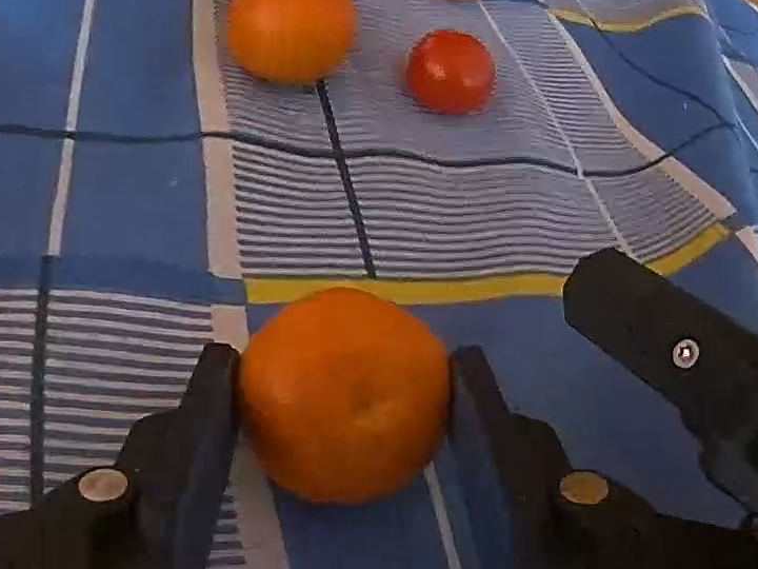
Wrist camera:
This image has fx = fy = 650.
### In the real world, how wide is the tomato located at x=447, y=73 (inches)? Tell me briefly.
My estimate is 1.2 in.

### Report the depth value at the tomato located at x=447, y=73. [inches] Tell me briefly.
8.1 in, roughly.

